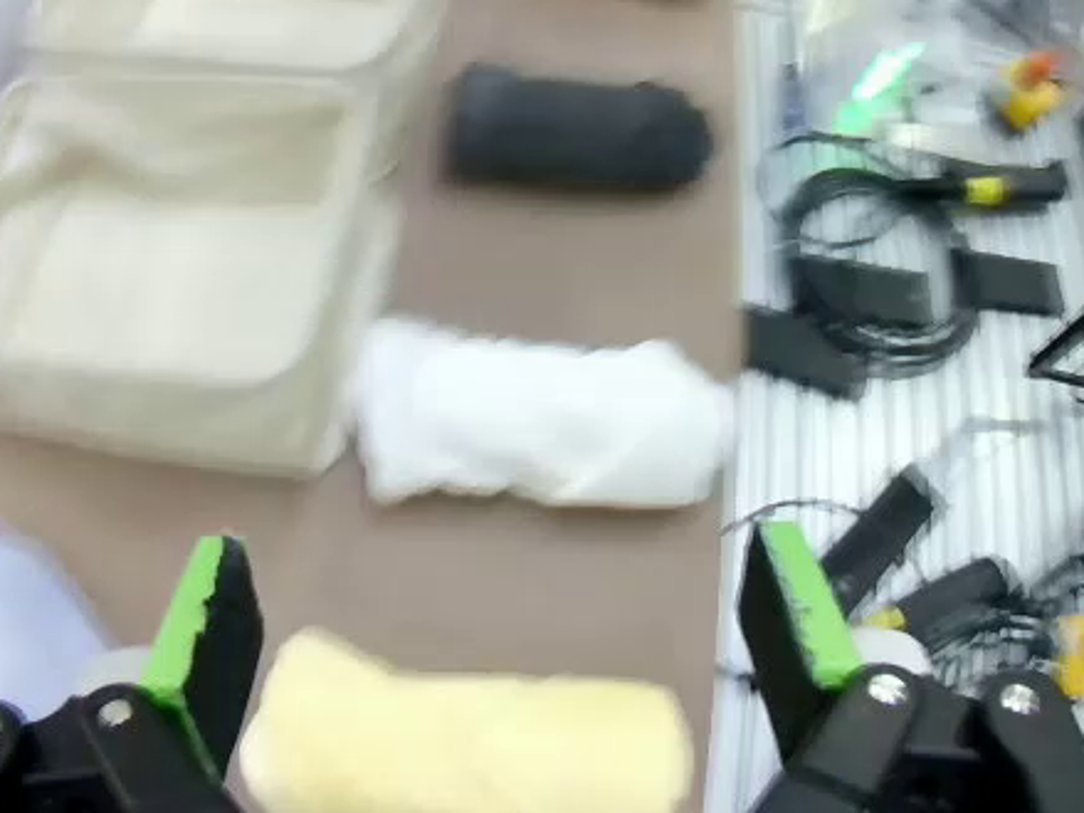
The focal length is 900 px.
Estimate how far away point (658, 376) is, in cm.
53.3
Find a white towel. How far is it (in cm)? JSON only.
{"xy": [556, 423], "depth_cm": 52.2}
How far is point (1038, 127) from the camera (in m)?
0.938
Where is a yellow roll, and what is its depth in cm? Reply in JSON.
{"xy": [359, 745], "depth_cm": 43.9}
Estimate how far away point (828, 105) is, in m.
0.933
